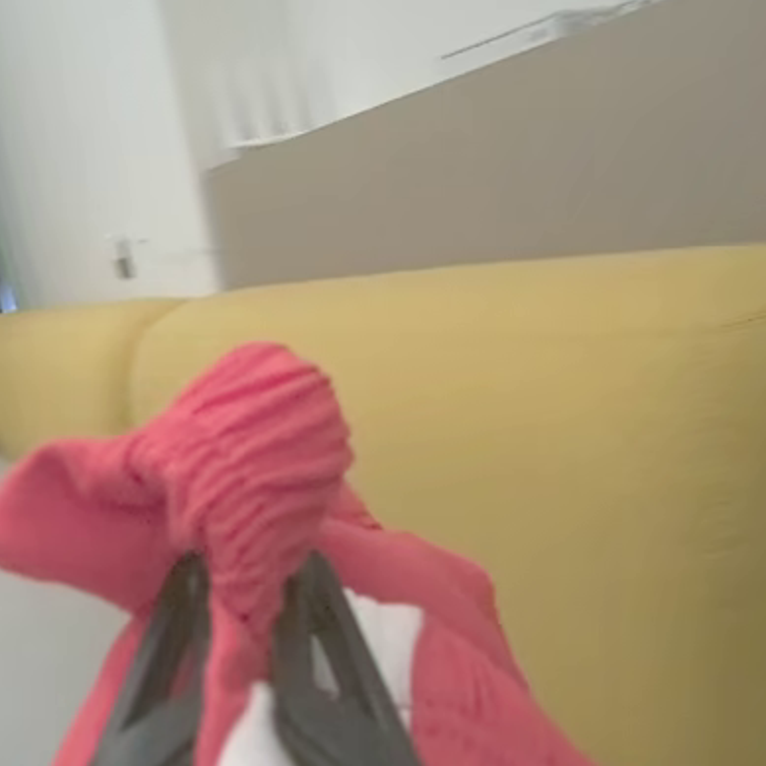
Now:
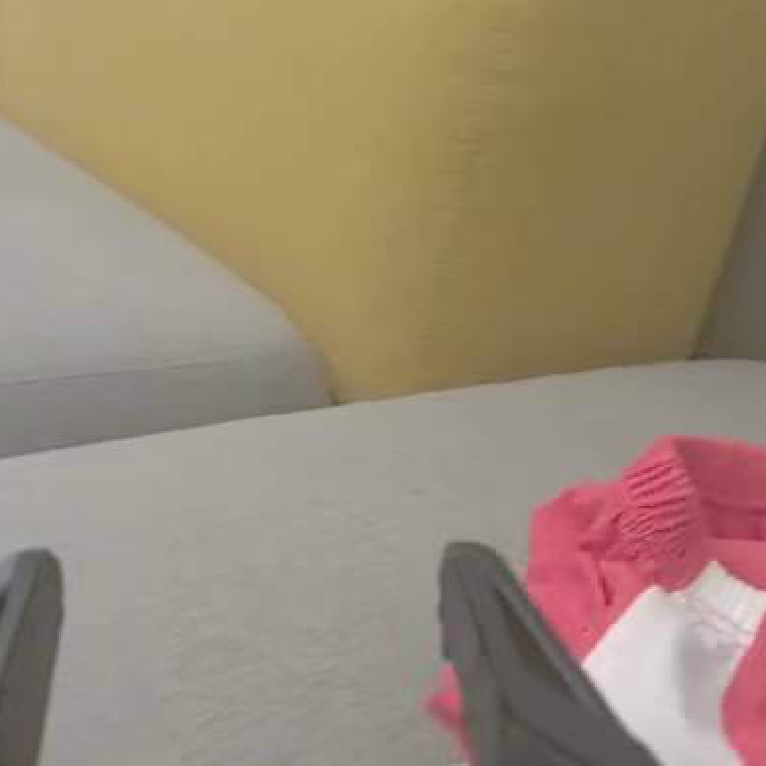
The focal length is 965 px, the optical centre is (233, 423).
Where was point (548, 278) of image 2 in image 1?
out of view
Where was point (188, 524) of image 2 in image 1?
out of view
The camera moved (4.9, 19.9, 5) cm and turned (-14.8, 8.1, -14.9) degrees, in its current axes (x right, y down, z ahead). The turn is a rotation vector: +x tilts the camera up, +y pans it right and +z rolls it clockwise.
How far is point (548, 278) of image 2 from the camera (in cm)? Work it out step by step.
Same point in image 1: out of view, so can't triangulate
Depth by eye ≈ 67.2 cm
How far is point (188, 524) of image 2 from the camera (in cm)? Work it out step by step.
Same point in image 1: out of view, so can't triangulate
Depth by eye ≈ 36.3 cm
